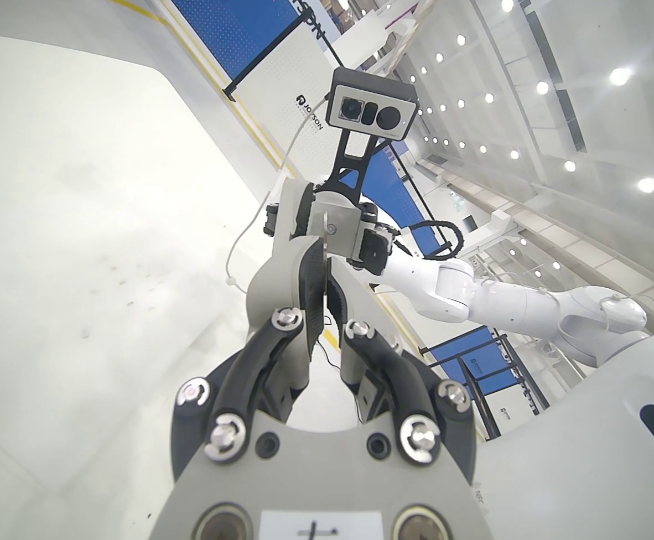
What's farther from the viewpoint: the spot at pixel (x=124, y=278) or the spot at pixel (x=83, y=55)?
the spot at pixel (x=83, y=55)
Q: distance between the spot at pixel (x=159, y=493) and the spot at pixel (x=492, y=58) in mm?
6726mm
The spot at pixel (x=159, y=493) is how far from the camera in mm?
220mm
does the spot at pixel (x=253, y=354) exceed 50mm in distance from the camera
yes
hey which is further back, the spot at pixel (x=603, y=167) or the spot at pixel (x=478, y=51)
the spot at pixel (x=478, y=51)
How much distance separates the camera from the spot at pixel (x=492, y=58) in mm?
4503mm
